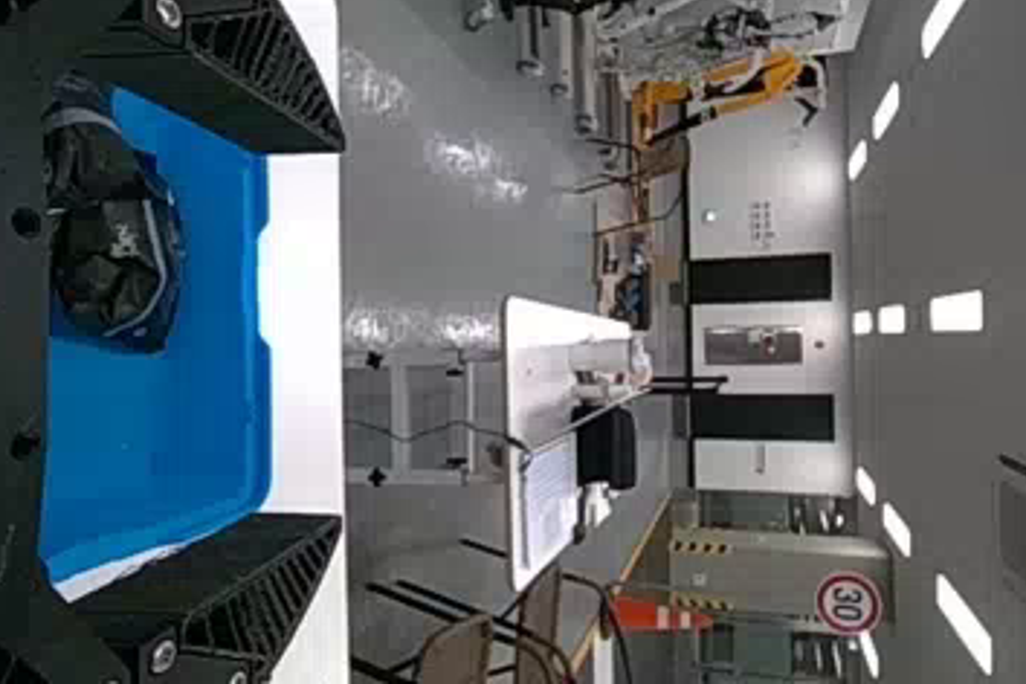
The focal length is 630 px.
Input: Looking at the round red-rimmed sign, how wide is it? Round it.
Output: 0.4 meters
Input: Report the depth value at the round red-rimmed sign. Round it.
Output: 4.5 meters
